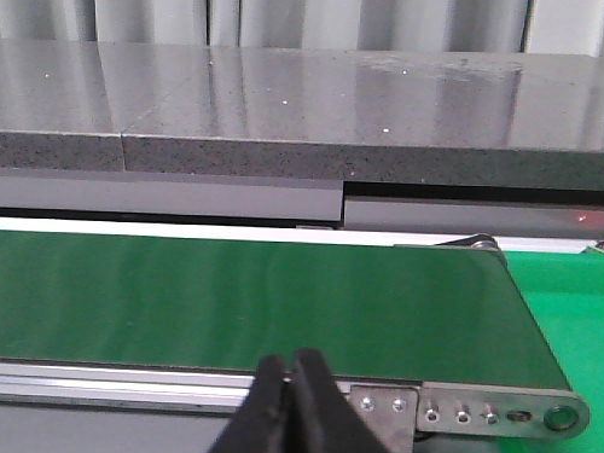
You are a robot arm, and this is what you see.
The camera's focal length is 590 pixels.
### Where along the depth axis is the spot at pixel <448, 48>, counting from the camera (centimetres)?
117.8 cm

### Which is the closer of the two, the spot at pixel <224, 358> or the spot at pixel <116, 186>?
the spot at pixel <224, 358>

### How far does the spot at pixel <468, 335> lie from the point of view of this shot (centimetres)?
33.1 cm

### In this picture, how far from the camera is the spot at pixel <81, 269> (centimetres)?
38.6 cm

